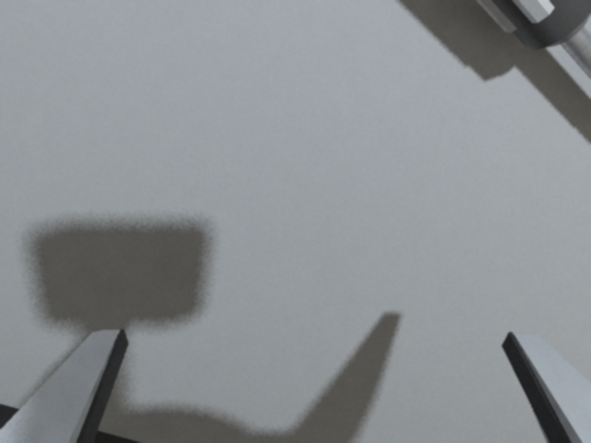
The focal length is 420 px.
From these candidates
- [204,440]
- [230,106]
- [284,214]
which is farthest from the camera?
[204,440]

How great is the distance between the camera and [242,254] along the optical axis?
146 millimetres

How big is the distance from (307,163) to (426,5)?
0.164ft

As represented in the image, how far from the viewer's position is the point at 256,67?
0.11 metres

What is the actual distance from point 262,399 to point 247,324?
2.21 inches

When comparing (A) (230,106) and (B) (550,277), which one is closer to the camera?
(A) (230,106)

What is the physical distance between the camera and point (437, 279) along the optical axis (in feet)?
0.50

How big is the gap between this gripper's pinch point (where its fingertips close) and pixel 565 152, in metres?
0.09

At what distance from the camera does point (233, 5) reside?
9.8cm

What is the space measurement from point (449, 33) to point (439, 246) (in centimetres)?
7.0

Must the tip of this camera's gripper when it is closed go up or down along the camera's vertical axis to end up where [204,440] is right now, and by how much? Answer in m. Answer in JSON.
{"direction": "down", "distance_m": 0.091}

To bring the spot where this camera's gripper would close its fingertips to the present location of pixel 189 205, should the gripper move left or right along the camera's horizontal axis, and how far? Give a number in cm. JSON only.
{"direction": "left", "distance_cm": 3.9}

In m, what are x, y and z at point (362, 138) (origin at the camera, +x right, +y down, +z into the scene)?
(0.019, -0.023, 0.119)

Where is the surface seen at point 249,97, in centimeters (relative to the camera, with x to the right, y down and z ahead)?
(-1.2, -3.3, 11.2)

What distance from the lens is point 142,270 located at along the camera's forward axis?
151 mm

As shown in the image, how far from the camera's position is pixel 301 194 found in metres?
0.13

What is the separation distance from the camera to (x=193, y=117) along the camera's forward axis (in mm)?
115

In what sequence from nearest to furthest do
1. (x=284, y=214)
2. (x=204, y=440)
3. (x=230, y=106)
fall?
(x=230, y=106)
(x=284, y=214)
(x=204, y=440)

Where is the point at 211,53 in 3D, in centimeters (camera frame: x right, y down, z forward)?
(-2.1, -4.2, 10.5)

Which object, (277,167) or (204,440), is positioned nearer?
(277,167)

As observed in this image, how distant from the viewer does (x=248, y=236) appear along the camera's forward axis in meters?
0.14

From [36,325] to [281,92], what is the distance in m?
0.14

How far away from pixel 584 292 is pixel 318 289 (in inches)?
3.95

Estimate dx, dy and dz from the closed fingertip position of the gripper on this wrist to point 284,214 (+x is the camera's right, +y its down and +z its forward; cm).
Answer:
(-0.9, -3.0, 3.3)

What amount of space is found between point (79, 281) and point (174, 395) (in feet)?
0.26

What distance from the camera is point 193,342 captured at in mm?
176
